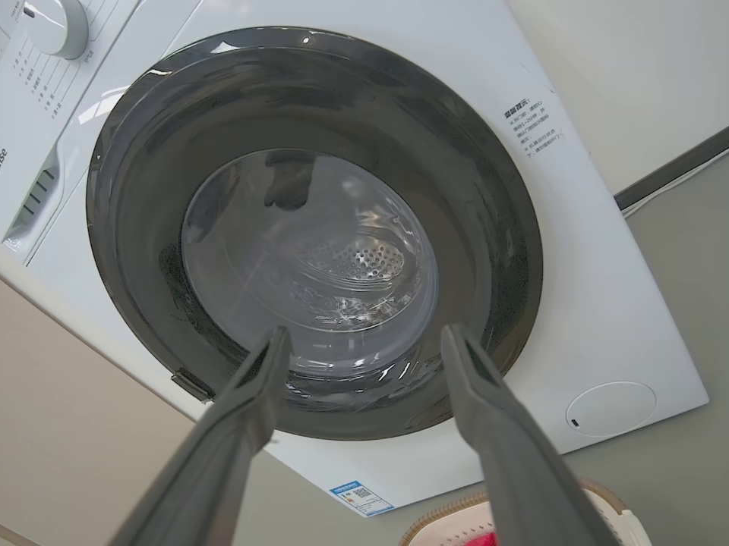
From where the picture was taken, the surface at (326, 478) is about 61 centimetres away.
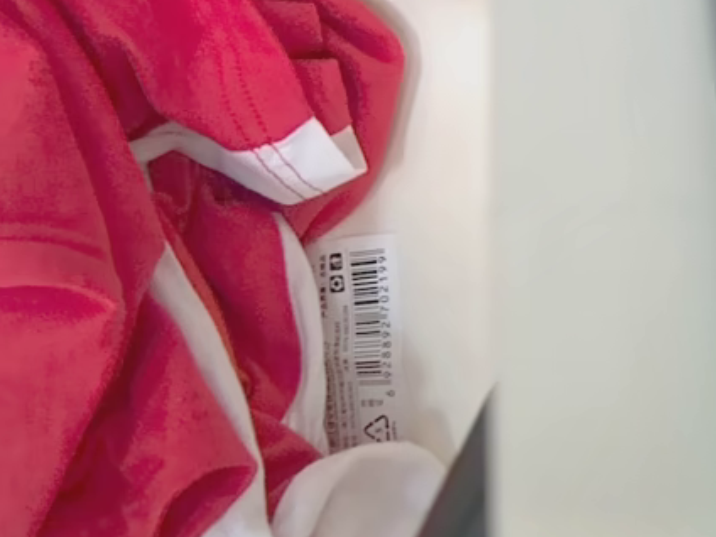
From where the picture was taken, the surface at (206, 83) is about 19 centimetres away.
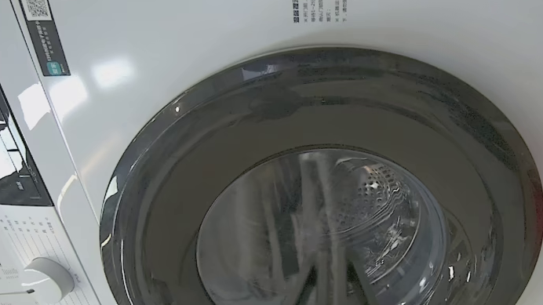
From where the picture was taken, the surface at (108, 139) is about 39 centimetres away.
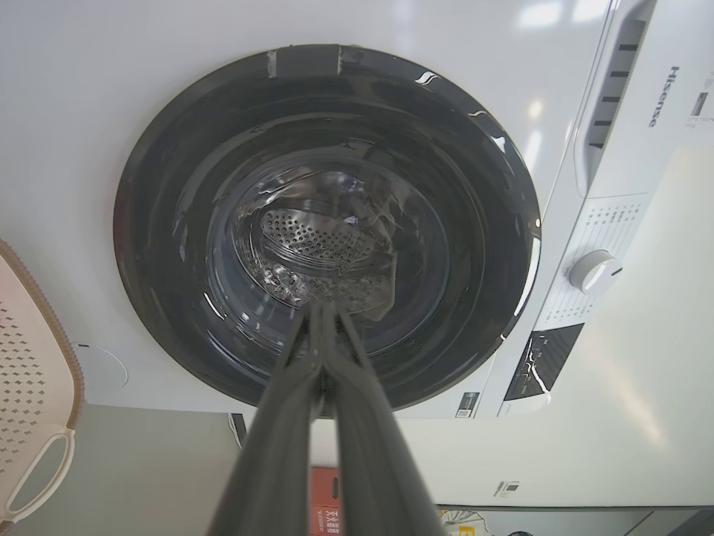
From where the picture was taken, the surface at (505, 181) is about 37 centimetres away.
